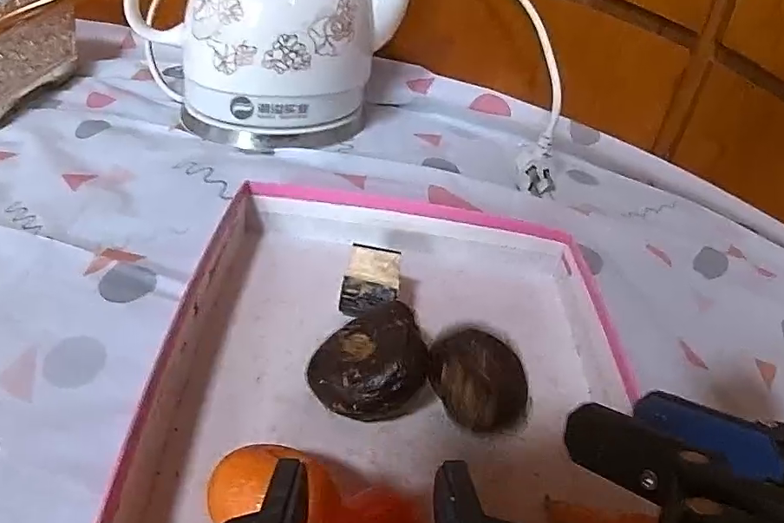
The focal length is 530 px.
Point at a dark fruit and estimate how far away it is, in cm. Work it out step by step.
Position in the image: (364, 372)
Edge pixels: (318, 398), (422, 340)
Size in pixels = sqrt((422 - 318)^2 + (398 - 340)^2) = 119 px
Actual size ≈ 4.5 cm
Distance from the camera = focal length * actual size / size in pixels = 530 * 4.5 / 119 = 20.0 cm
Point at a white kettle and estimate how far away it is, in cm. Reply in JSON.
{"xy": [277, 35], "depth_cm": 30.8}
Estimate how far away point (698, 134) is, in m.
0.42
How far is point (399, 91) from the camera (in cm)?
44.6
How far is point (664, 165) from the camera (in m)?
0.43
